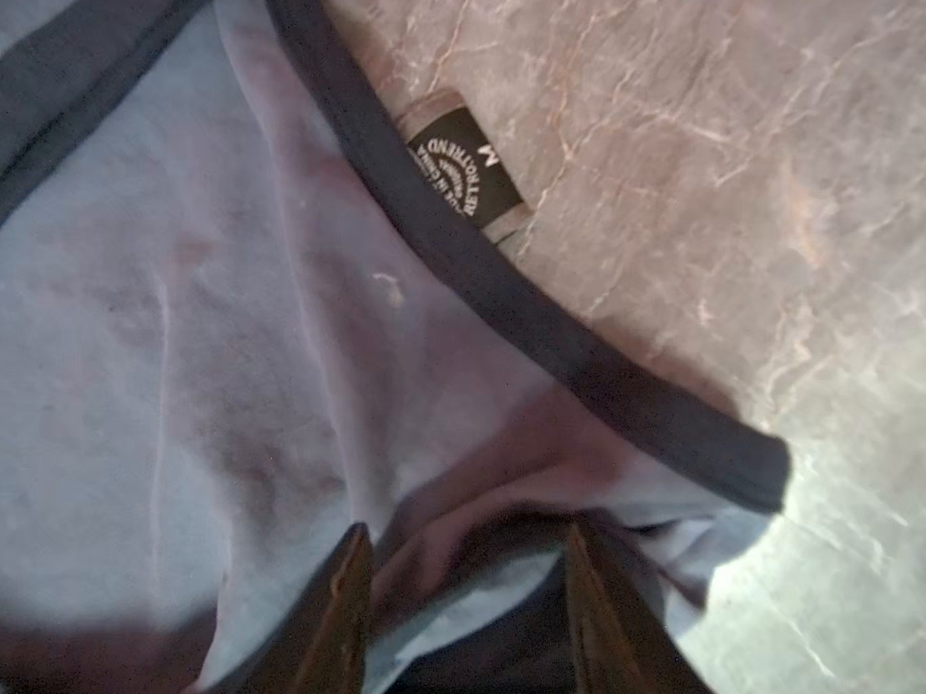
Q: Aligning with the cloth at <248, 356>. Lateral correction? Vertical correction? Report lengths in cm. Number only. Positive means right and up.
A: (-5.9, +1.4)
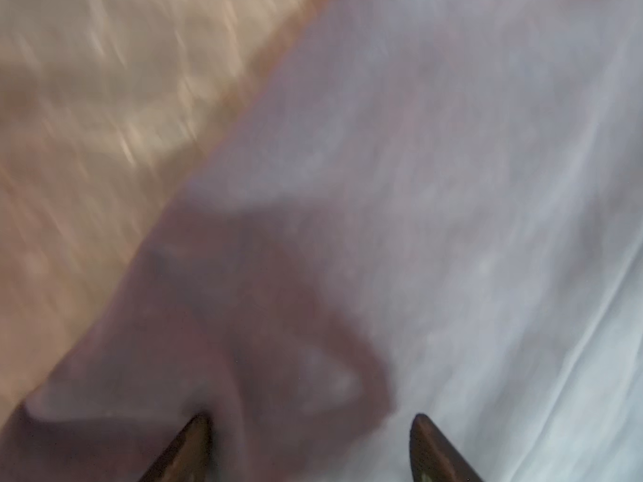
Q: Aligning with the cloth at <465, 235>. Lateral correction? Vertical correction? Report lengths in cm. Number only. Use signs: + is right and up.
A: (+5.2, +4.6)
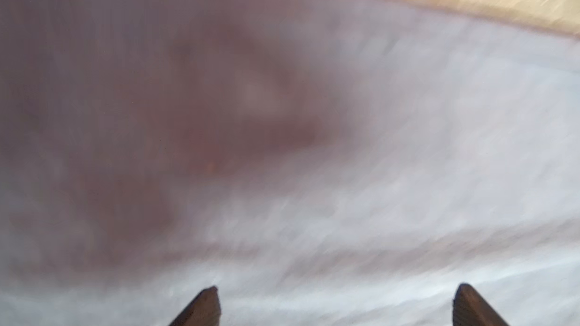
Q: Aligning with the cloth at <168, 122>. Lateral correction? Vertical correction? Report lengths in cm. Number only. Use signs: + is right and up.
A: (-6.1, +3.5)
